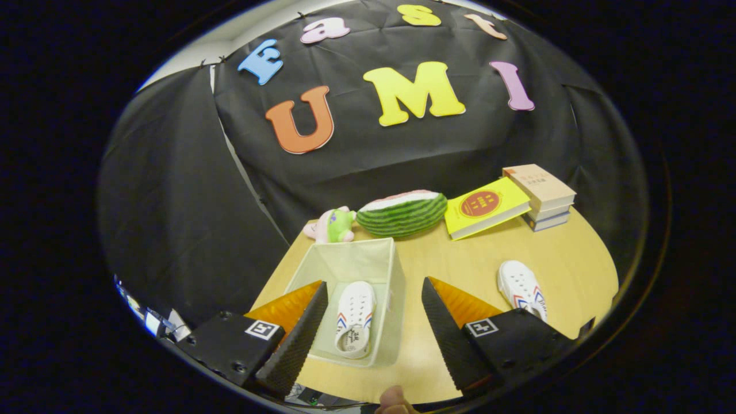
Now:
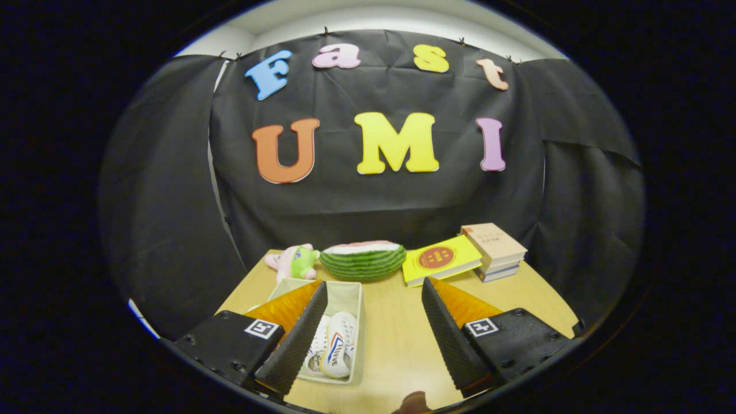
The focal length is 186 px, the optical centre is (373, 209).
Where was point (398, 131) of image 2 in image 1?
[412, 80]
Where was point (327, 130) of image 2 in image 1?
[339, 93]
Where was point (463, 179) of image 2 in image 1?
[494, 120]
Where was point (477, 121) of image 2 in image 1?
[491, 64]
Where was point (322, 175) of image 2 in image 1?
[345, 135]
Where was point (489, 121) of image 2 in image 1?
[502, 64]
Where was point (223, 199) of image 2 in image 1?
[253, 182]
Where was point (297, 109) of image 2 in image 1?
[302, 82]
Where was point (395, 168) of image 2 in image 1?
[419, 115]
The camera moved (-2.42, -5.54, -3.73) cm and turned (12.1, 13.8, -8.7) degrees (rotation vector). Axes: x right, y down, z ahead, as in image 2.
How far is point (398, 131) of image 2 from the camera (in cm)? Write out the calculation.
Match in image 1: (412, 80)
Lens distortion: too large to triangulate
Depth by eye: about 69.8 cm
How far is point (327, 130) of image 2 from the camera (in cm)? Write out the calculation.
Match in image 1: (339, 93)
Lens distortion: too large to triangulate
Depth by eye: about 67.6 cm
